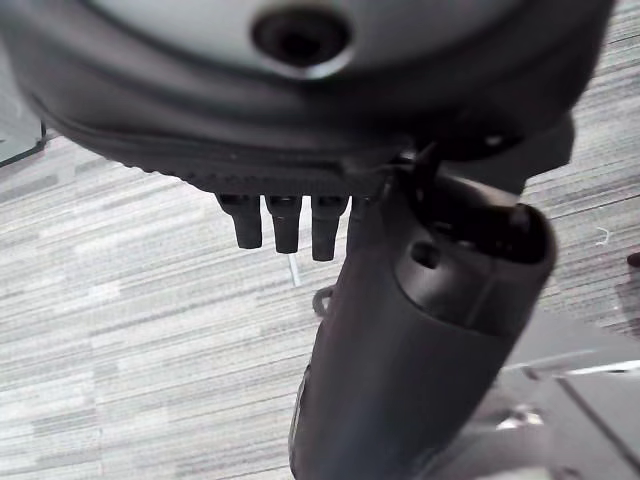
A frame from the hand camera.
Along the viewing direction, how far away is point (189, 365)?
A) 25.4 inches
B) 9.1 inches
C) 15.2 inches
A
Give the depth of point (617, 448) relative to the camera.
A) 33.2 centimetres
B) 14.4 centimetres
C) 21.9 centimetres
B
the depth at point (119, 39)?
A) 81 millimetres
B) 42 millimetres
B
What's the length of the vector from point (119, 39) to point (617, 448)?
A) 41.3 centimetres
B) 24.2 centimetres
B
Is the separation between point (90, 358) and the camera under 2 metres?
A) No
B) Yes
B
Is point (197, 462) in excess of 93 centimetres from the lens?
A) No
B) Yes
A
